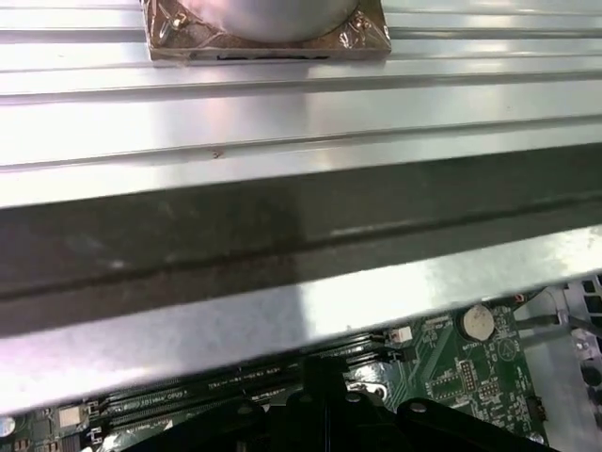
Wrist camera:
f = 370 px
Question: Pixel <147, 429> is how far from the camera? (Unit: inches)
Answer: 6.4 inches

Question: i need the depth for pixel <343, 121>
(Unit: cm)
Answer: 24.6 centimeters

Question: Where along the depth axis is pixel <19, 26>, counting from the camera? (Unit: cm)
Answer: 20.8 centimeters

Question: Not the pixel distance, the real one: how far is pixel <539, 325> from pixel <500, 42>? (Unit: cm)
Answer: 21.6 centimeters

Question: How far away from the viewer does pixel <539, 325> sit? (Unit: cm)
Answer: 24.1 centimeters

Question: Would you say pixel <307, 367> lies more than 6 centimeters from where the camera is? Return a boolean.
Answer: True

